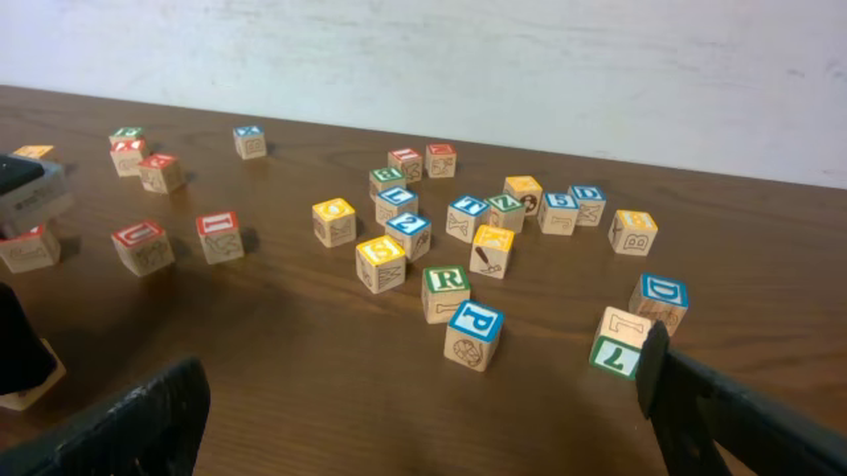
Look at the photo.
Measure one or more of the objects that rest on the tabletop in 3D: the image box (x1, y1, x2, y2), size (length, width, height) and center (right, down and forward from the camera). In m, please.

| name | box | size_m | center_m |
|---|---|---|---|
| wooden alphabet block | [445, 300, 504, 372] | [0.032, 0.029, 0.032] | [0.035, 0.068, 0.289] |

